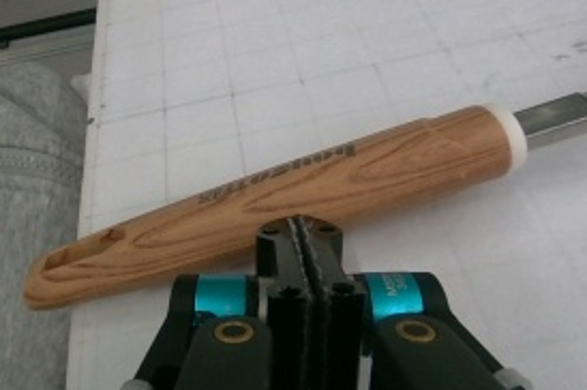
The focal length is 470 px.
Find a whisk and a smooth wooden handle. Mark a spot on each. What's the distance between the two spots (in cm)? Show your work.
Whisk: at (568, 116), depth ≈ 11.6 cm
Smooth wooden handle: at (431, 157), depth ≈ 10.9 cm
Difference across the image ≈ 3.9 cm
Depth difference = 11.6 − 10.9 = 0.7 cm
Distance = √(difference across the image² + depth difference²) = √(3.9² + 0.7²) = 4.0 cm
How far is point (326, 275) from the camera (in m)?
0.075
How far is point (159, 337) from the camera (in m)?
0.075
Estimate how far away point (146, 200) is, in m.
0.138
